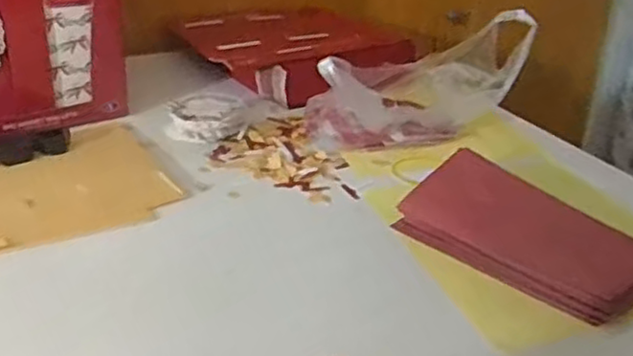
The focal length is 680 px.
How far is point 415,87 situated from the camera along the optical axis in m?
0.802

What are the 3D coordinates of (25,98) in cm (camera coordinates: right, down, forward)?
(-30.6, -8.4, 69.0)

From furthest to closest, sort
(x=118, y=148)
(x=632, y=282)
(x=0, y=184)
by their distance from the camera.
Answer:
(x=118, y=148) > (x=0, y=184) > (x=632, y=282)

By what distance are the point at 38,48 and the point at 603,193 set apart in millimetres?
570

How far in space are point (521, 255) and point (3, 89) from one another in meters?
0.519

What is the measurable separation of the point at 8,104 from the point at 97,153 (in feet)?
0.370

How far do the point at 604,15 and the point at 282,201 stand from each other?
1.100m

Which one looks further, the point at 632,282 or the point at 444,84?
the point at 444,84

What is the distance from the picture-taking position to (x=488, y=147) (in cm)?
74.0

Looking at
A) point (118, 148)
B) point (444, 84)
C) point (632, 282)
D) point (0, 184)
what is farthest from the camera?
point (444, 84)

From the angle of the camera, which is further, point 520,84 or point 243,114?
point 520,84

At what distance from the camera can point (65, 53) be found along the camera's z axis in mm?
695

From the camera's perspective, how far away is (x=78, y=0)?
68.0 centimetres

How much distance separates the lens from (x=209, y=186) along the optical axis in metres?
0.635

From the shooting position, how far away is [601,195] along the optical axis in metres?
0.649

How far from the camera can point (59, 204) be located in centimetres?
58.4

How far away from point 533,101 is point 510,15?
2.988 feet

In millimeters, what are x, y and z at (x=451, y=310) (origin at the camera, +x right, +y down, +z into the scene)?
(96, 95, 499)

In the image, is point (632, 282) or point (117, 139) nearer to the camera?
point (632, 282)

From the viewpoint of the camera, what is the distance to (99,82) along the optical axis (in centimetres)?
73.1

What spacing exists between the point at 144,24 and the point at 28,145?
43.8cm

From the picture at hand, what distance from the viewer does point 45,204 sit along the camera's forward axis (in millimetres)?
583

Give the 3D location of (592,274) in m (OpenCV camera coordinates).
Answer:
(0.195, 0.068, 0.501)
